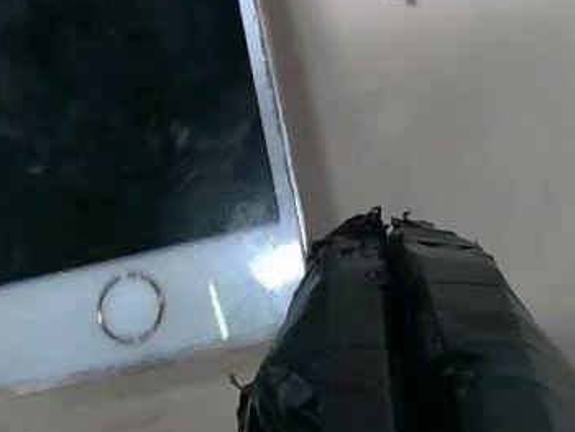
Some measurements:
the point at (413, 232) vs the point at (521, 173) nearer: The point at (413, 232)
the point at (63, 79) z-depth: 11.2 centimeters
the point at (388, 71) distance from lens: 12.1 centimeters
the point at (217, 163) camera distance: 10.6 centimeters
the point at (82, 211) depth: 10.7 centimeters
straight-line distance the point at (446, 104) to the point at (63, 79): 6.9 centimeters
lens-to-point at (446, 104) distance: 11.9 centimeters
